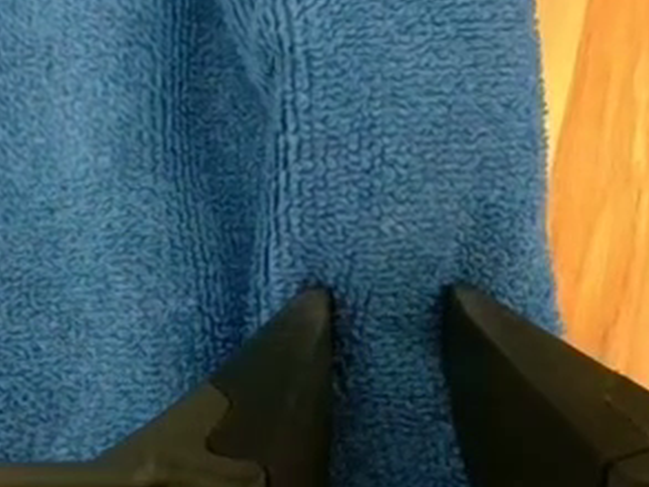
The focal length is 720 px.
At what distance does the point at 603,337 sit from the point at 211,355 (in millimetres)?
63

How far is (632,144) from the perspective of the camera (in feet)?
0.403

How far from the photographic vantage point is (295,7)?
0.110m

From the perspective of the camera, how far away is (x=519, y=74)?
110 mm

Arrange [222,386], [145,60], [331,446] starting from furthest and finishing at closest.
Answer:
[145,60] > [331,446] > [222,386]

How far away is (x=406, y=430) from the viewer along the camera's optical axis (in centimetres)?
10.3

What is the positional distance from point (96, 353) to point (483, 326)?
0.059 m

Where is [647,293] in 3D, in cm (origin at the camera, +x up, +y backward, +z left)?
(-0.8, -12.0, -5.3)

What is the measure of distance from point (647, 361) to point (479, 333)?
0.045m

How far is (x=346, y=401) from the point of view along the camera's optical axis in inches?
4.05

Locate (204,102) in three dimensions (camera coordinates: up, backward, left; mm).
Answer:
(23, -118, 20)

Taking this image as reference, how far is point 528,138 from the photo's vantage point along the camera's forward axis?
10.9cm

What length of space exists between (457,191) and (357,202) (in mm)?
15

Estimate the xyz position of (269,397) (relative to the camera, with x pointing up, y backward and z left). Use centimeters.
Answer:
(-1.5, -7.1, 0.5)

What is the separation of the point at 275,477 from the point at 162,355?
0.056 metres

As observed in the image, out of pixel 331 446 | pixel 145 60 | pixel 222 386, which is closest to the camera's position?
pixel 222 386

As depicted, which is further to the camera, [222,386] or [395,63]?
[395,63]

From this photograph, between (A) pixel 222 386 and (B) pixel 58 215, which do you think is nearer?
(A) pixel 222 386

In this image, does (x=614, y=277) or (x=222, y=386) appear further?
(x=614, y=277)

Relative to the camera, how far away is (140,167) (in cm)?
11.5

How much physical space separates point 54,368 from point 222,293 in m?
0.028

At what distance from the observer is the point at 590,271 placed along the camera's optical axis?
0.392 feet

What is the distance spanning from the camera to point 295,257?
105mm
